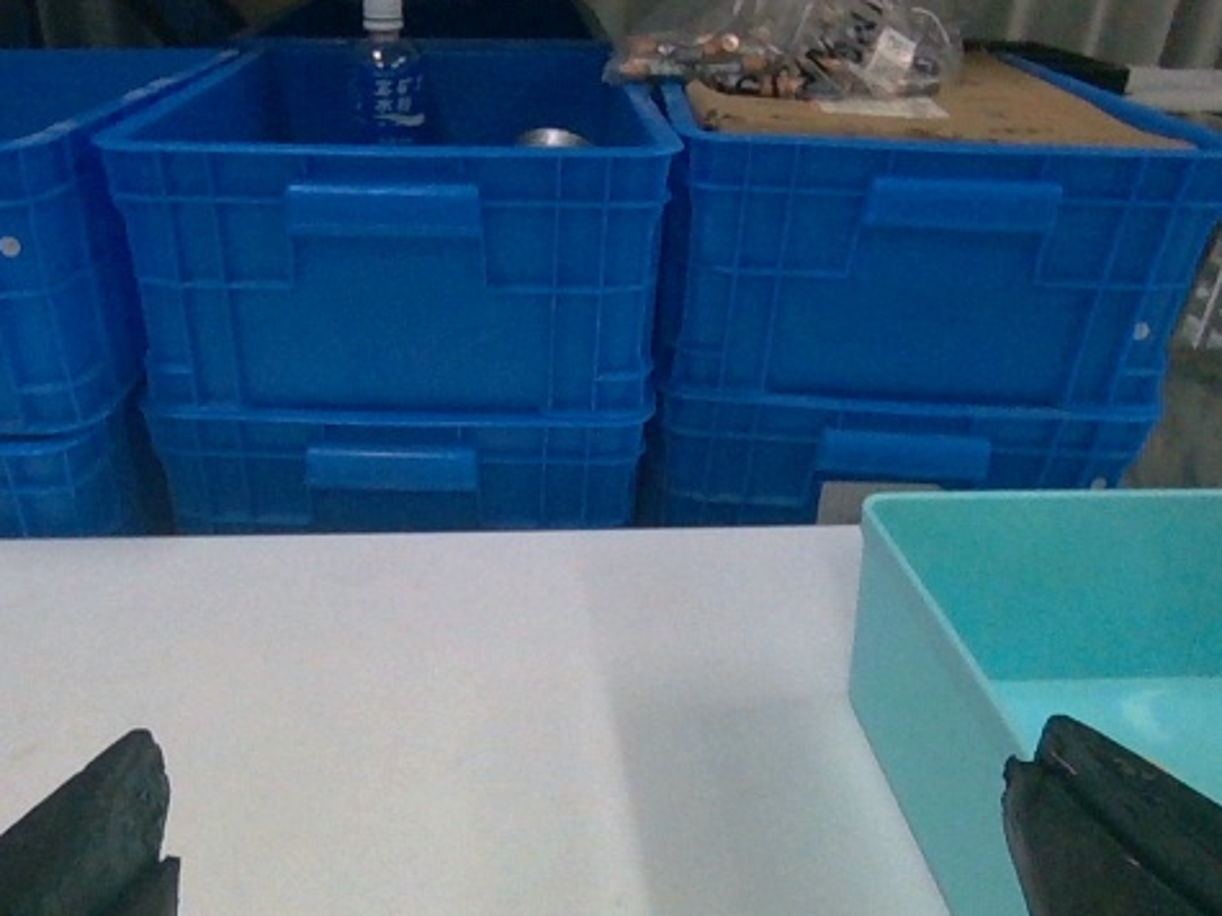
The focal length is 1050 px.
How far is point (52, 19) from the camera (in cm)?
127.1
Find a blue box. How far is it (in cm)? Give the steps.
Position in the image: (466, 271)
Endpoints: (129, 230), (657, 230)
Apparent size = 657 - 129 = 528 px
Physical size ≈ 28.6 cm
Distance from the camera = focal length · physical size / apparent size = 1050 · 28.6 / 528 = 56.9 cm
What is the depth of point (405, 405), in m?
0.62
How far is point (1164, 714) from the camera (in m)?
0.46
